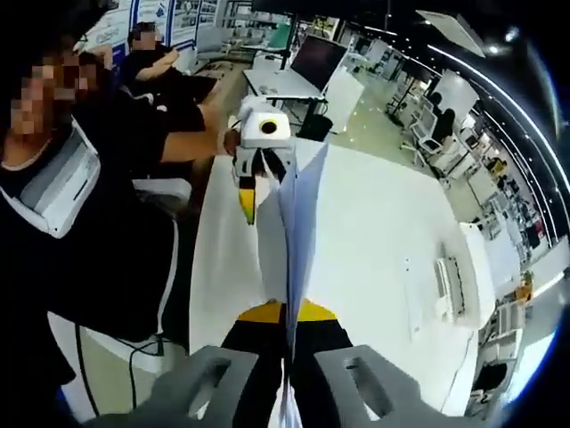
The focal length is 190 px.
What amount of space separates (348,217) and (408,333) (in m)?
0.407

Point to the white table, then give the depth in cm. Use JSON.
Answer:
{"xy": [374, 232], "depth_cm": 52.5}

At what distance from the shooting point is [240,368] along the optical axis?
0.158 feet

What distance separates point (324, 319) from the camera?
8.4 cm

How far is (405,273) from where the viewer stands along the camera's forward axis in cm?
47.8

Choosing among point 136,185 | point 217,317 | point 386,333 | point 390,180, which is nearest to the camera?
point 217,317

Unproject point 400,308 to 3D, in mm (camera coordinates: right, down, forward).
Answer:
(328, 262, 416)

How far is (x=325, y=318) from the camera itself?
8.5cm

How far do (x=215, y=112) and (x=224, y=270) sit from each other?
1.095m

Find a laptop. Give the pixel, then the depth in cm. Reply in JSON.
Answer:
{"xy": [316, 62], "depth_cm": 57.7}

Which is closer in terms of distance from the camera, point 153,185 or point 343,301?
point 343,301

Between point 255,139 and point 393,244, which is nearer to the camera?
point 255,139

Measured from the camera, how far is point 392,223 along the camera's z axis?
1.857 feet

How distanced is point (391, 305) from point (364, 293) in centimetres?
10.3

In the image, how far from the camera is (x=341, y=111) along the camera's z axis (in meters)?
1.872

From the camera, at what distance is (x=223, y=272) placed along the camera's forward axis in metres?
0.372

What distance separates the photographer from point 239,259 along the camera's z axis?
15.55 inches

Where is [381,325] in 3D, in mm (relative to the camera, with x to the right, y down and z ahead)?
(250, 283, 382)

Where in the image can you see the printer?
[445,285]

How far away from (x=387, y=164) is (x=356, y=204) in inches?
14.64
